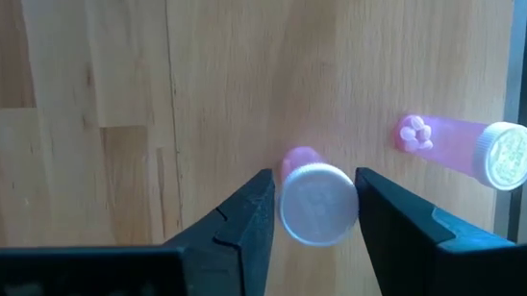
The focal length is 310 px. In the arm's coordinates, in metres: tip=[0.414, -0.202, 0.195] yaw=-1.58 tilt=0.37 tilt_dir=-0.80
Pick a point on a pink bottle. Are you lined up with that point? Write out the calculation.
Pink bottle: pixel (489, 151)
Where the gripper would land: (321, 181)
Error right in the picture ~ 0.065 m
Error up in the picture ~ 0.010 m
Picture right, in the arm's axes = (cos(yaw), sin(yaw)) = (cos(-1.58), sin(-1.58)) = (-0.009, -1.000)
Picture up, in the arm's axes = (-sin(yaw), cos(yaw)) = (1.000, -0.009)
Move = error right * picture right + error up * picture up = 0.065 * (-0.009, -1.000) + 0.010 * (1.000, -0.009) = (0.009, -0.065) m
Goal = tip + move = (0.414, -0.202) + (0.009, -0.065) = (0.423, -0.267) m
Length of the move = sqrt(0.009**2 + (-0.065)**2) = 0.066 m
Lined up (within 0.02 m)? 0.066 >= 0.02, so no
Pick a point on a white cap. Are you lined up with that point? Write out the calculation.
White cap: pixel (318, 197)
Where the gripper would land: (321, 181)
Error right in the picture ~ -0.005 m
Error up in the picture ~ -0.002 m
Picture right, in the arm's axes = (cos(yaw), sin(yaw)) = (cos(-1.58), sin(-1.58)) = (-0.009, -1.000)
Picture up, in the arm's axes = (-sin(yaw), cos(yaw)) = (1.000, -0.009)
Move = error right * picture right + error up * picture up = -0.005 * (-0.009, -1.000) + (-0.002) * (1.000, -0.009) = (-0.002, 0.005) m
Goal = tip + move = (0.414, -0.202) + (-0.002, 0.005) = (0.412, -0.197) m
Length of the move = sqrt((-0.002)**2 + 0.005**2) = 0.005 m
Lined up (within 0.02 m)? 0.005 < 0.02, so yes
